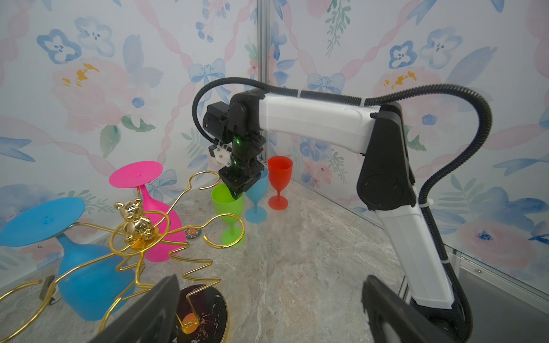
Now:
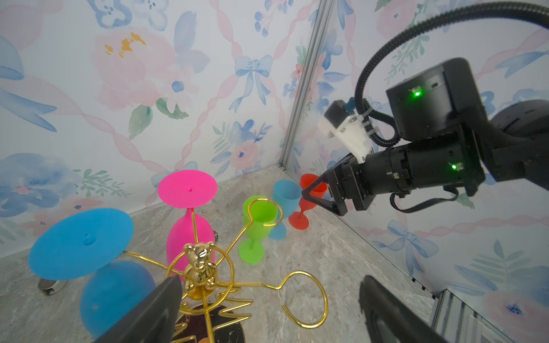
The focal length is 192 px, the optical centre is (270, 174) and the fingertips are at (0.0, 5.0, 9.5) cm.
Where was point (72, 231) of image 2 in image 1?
[36, 216]
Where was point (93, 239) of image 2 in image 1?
[51, 219]
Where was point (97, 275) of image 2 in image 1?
[65, 252]
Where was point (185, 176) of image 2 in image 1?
[135, 166]
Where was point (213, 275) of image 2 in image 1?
[149, 227]
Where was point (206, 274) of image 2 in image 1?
[142, 228]
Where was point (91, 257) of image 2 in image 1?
[49, 229]
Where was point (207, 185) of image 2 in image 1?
[153, 168]
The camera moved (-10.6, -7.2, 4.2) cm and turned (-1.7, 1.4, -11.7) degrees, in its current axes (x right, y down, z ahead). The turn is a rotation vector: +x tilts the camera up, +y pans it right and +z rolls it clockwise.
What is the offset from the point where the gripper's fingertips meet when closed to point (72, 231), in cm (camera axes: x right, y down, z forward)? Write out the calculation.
Match in image 1: (36, 216)
Lens distortion: small
Corrected for the turn = (36, 216) rotated by (1.7, -1.4, 11.7) degrees = (21, 161)
Parallax in y = 161 - 231 = -70 px
Pixels from centre = 161 - 174 = -13 px
Depth = (focal length * move down - pixels from centre * move ahead) / parallax = (192 * (-7.2) - (-13) * 4.2) / (-70) = (-1382.4 - (-54.6)) / (-70) = -1327.8 / (-70) = 19.0 cm
Right of the camera: about -19.6 cm
Down from the camera: about 5.2 cm
From the fingertips = (right, down, depth) - fingertips = (-19.6, 5.2, 19.0) - (0.0, 5.0, 9.5) = (-19.6, 0.2, 9.5) cm
Would the fingertips close on that exact spot? no
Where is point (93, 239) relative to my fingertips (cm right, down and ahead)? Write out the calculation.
Match in image 1: (51, 219)
Lens distortion: small
Corrected for the turn = (51, 219) rotated by (1.7, -1.4, 11.7) degrees = (36, 167)
Parallax in y = 167 - 239 = -72 px
Pixels from centre = 167 - 174 = -7 px
Depth = (focal length * move down - pixels from centre * move ahead) / parallax = (192 * (-7.2) - (-7) * 4.2) / (-72) = (-1382.4 - (-29.4)) / (-72) = -1353 / (-72) = 18.8 cm
Right of the camera: about -17.4 cm
Down from the camera: about 6.0 cm
From the fingertips = (right, down, depth) - fingertips = (-17.4, 6.0, 18.8) - (0.0, 5.0, 9.5) = (-17.4, 1.0, 9.3) cm
Would the fingertips close on that exact spot? no
